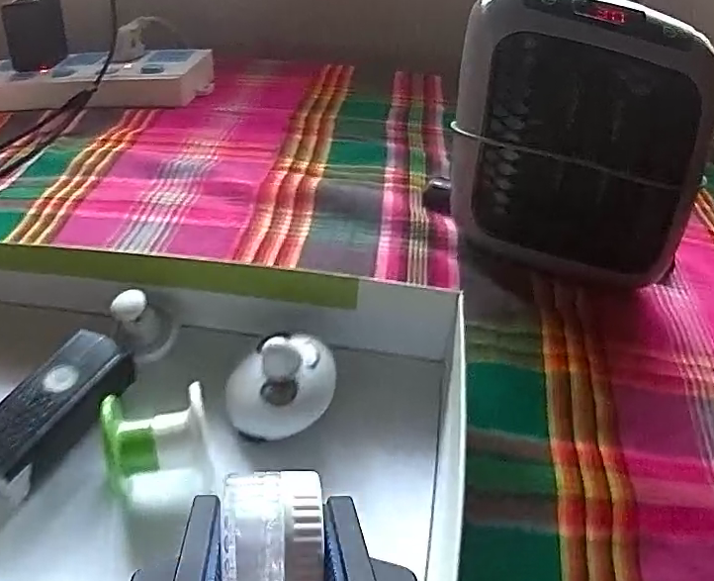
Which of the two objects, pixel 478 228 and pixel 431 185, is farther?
pixel 431 185

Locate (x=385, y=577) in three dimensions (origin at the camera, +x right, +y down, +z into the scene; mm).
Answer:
(5, 44, 88)

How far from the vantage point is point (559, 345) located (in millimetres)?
252

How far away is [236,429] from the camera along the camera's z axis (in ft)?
0.66

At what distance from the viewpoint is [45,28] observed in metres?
0.43

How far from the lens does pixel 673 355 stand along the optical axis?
25.5cm

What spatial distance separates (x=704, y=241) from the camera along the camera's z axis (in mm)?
346

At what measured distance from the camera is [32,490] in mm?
174

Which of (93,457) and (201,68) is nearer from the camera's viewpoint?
(93,457)

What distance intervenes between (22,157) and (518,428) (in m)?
0.36

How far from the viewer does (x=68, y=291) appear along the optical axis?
0.24 metres

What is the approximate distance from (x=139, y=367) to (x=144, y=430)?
0.190 feet

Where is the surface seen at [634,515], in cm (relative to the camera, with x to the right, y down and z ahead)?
(9.9, 7.4, 18.7)

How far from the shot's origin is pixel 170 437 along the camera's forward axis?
0.17 m

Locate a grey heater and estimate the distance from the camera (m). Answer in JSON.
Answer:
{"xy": [587, 135], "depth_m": 0.242}

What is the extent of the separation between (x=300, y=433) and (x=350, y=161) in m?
0.21

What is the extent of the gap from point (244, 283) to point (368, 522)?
98 millimetres

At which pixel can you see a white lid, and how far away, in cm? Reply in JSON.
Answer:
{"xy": [271, 555], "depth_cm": 9.7}

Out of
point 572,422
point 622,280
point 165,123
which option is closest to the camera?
point 572,422
